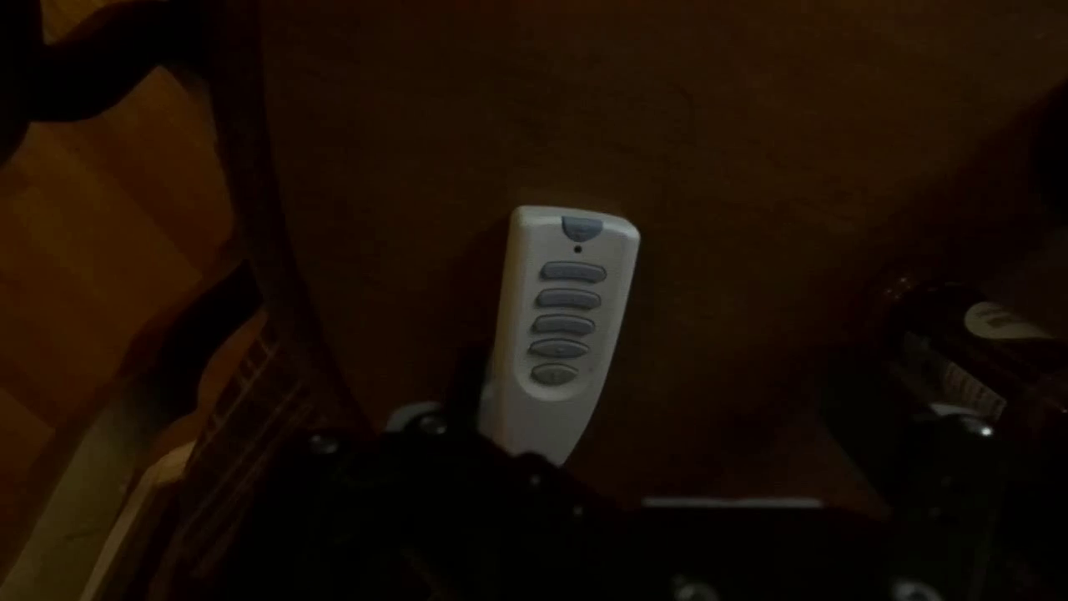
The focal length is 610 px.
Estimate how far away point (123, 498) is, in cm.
29.2
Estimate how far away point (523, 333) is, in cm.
24.3
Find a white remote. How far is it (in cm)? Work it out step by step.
Pixel: (572, 247)
Edges: (497, 324), (614, 345)
Apparent size = √((614 − 497)² + (345 − 324)²) = 119 px
Real size ≈ 4.9 cm
Distance from the camera = focal length × real size ÷ apparent size = 610 × 4.9 ÷ 119 = 25.1 cm
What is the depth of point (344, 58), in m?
0.20
